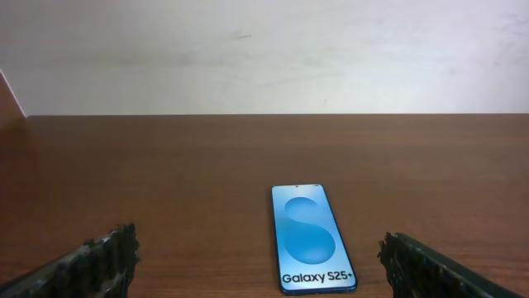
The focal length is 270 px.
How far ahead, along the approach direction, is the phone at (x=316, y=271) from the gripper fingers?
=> About 11.8 centimeters
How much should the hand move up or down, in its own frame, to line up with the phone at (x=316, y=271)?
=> Down by 15.8 centimeters
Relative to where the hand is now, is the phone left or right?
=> Right
